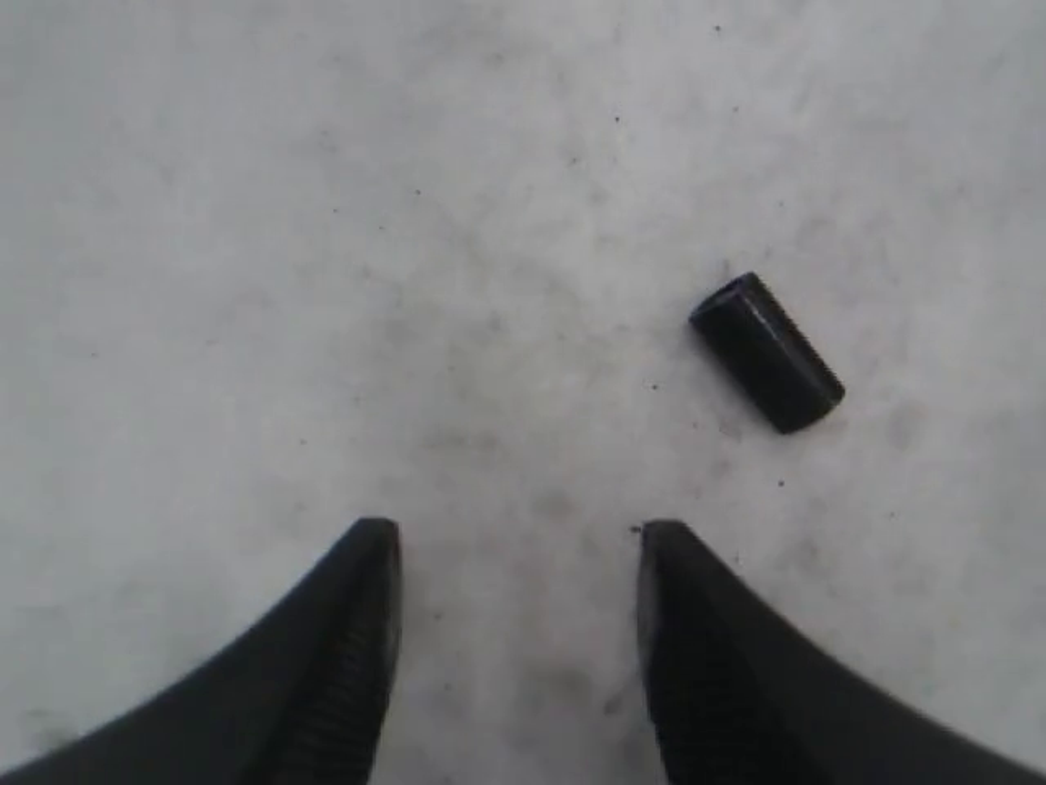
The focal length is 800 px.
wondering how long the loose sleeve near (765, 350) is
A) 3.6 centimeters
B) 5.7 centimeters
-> A
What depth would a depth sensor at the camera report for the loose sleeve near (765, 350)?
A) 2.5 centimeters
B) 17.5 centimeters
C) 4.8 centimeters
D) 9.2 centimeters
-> B
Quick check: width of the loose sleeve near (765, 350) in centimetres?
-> 1.8 centimeters
